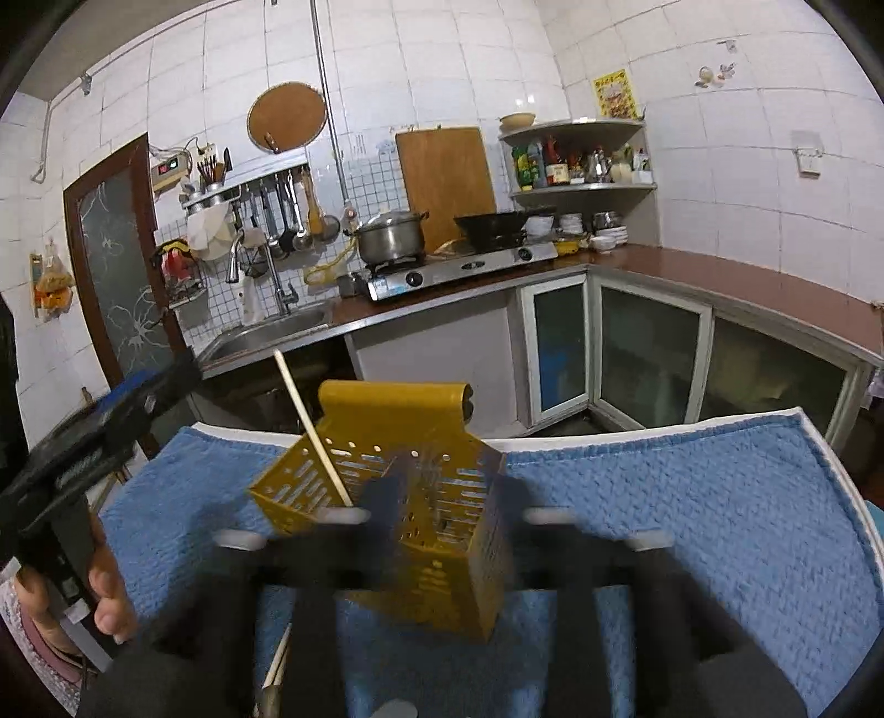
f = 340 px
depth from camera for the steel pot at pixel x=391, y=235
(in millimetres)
1096 millimetres

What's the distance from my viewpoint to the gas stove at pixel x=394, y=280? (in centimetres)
104.0 centimetres

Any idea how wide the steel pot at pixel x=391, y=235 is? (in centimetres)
23.0 centimetres

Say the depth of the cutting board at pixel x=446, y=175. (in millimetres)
1418 millimetres

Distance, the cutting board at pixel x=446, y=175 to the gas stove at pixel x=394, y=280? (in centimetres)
74.0 centimetres

